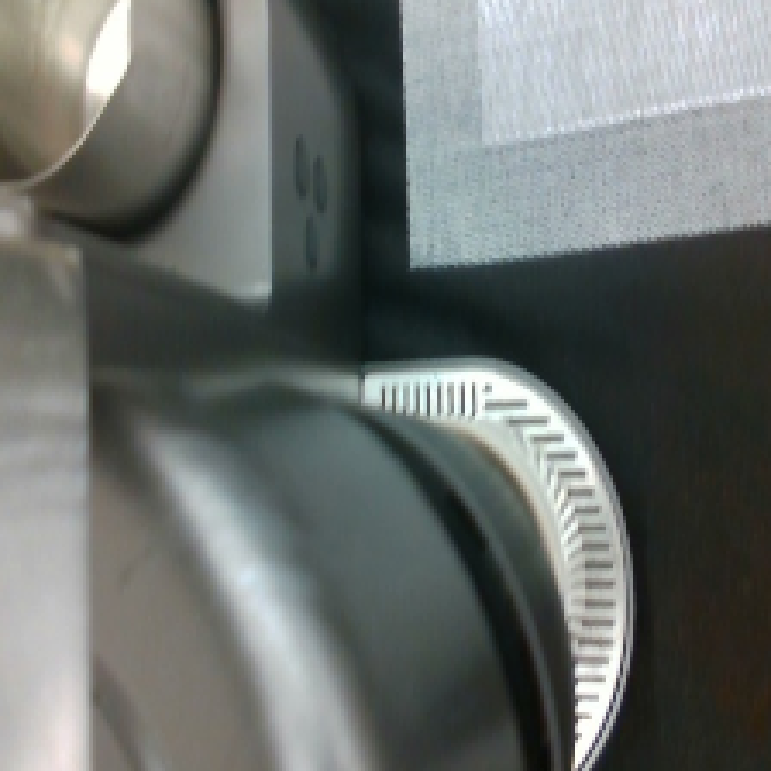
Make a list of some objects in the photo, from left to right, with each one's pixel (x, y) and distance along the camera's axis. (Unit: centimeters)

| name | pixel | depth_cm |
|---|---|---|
| stainless steel cup | [104, 104] | 27.7 |
| white cloth | [535, 129] | 43.0 |

